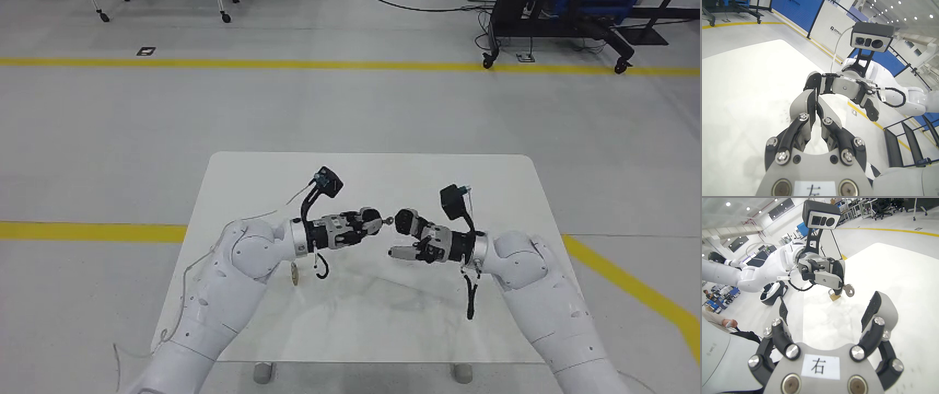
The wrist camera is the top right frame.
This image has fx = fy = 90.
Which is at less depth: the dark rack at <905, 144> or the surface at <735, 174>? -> surface at <735, 174>
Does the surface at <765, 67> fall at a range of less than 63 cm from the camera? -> yes
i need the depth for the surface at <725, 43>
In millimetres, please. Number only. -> 1150
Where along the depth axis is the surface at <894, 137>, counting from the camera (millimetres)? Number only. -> 1867
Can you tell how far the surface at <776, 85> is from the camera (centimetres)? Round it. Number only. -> 35
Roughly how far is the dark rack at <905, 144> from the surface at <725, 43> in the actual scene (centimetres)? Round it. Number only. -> 413
